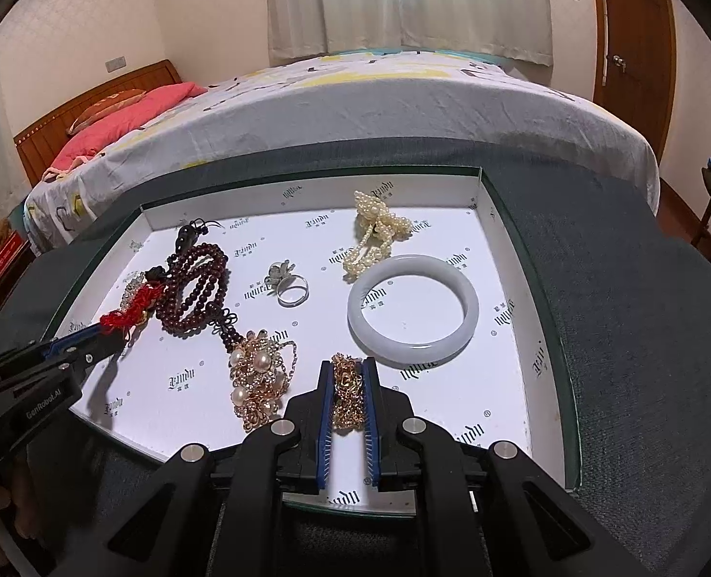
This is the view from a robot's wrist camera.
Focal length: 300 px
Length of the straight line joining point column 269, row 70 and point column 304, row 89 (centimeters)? I'd say 135.7cm.
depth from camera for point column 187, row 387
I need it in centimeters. Point column 187, row 387 sits about 13.8cm away.
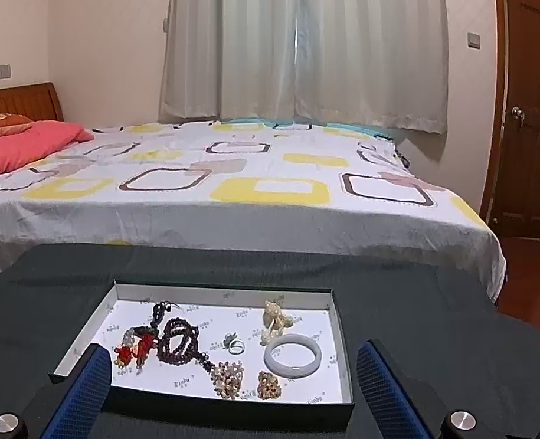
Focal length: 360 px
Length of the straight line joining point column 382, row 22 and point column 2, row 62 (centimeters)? I'd say 223.3cm.
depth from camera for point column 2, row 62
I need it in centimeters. Point column 2, row 62 sits about 160.8cm away.
